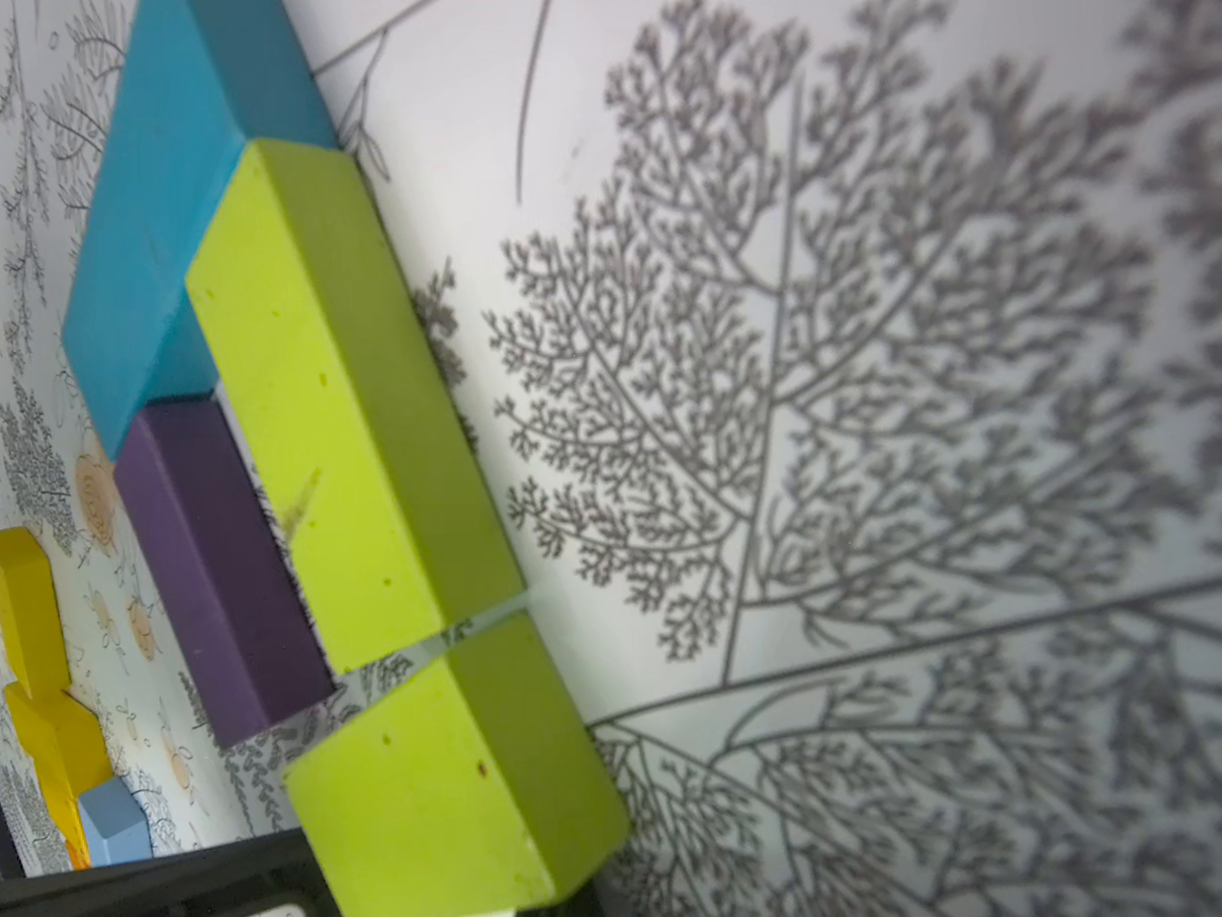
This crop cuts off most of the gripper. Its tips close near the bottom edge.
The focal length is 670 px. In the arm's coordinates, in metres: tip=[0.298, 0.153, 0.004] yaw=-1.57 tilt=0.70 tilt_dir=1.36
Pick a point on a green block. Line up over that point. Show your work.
Green block: at (372, 482)
Where the gripper would land: (554, 908)
Offset right in the picture ~ -0.013 m
Offset up in the picture ~ 0.060 m
Picture right, in the arm's axes = (cos(yaw), sin(yaw)) = (cos(-1.57), sin(-1.57)) = (0.001, -1.000)
Picture up, in the arm's axes = (-sin(yaw), cos(yaw)) = (1.000, 0.001)
Move = offset right * picture right + offset up * picture up = -0.013 * (0.001, -1.000) + 0.060 * (1.000, 0.001) = (0.060, 0.013) m
New position = tip + move = (0.298, 0.153) + (0.060, 0.013) = (0.358, 0.166) m
Distance to move = sqrt(0.060**2 + 0.013**2) = 0.061 m
Lined up already (within 0.02 m)? 0.061 >= 0.02, so no
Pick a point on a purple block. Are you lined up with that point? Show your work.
Purple block: at (259, 671)
Where the gripper would land: (554, 908)
Offset right in the picture ~ -0.052 m
Offset up in the picture ~ 0.023 m
Picture right, in the arm's axes = (cos(yaw), sin(yaw)) = (cos(-1.57), sin(-1.57)) = (0.001, -1.000)
Picture up, in the arm's axes = (-sin(yaw), cos(yaw)) = (1.000, 0.001)
Move = offset right * picture right + offset up * picture up = -0.052 * (0.001, -1.000) + 0.023 * (1.000, 0.001) = (0.023, 0.052) m
New position = tip + move = (0.298, 0.153) + (0.023, 0.052) = (0.321, 0.205) m
Distance to move = sqrt(0.023**2 + 0.052**2) = 0.057 m
Lined up (within 0.02 m)? 0.057 >= 0.02, so no
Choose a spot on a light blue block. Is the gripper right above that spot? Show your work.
Light blue block: at (214, 86)
Where the gripper would land: (554, 908)
Offset right in the picture ~ -0.038 m
Offset up in the picture ~ 0.099 m
Picture right, in the arm's axes = (cos(yaw), sin(yaw)) = (cos(-1.57), sin(-1.57)) = (0.001, -1.000)
Picture up, in the arm's axes = (-sin(yaw), cos(yaw)) = (1.000, 0.001)
Move = offset right * picture right + offset up * picture up = -0.038 * (0.001, -1.000) + 0.099 * (1.000, 0.001) = (0.099, 0.038) m
New position = tip + move = (0.298, 0.153) + (0.099, 0.038) = (0.397, 0.191) m
Distance to move = sqrt(0.099**2 + 0.038**2) = 0.106 m
Lined up (within 0.02 m)? 0.106 >= 0.02, so no
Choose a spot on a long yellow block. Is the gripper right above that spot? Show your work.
Long yellow block: at (16, 560)
Where the gripper would land: (554, 908)
Offset right in the picture ~ -0.243 m
Offset up in the picture ~ -0.008 m, after correcting for the viewing angle (in raw pixels, the point is above the landing spot)
Picture right, in the arm's axes = (cos(yaw), sin(yaw)) = (cos(-1.57), sin(-1.57)) = (0.001, -1.000)
Picture up, in the arm's axes = (-sin(yaw), cos(yaw)) = (1.000, 0.001)
Move = offset right * picture right + offset up * picture up = -0.243 * (0.001, -1.000) + (-0.008) * (1.000, 0.001) = (-0.008, 0.243) m
New position = tip + move = (0.298, 0.153) + (-0.008, 0.243) = (0.290, 0.396) m
Distance to move = sqrt((-0.008)**2 + 0.243**2) = 0.243 m
Lined up (within 0.02 m)? 0.243 >= 0.02, so no
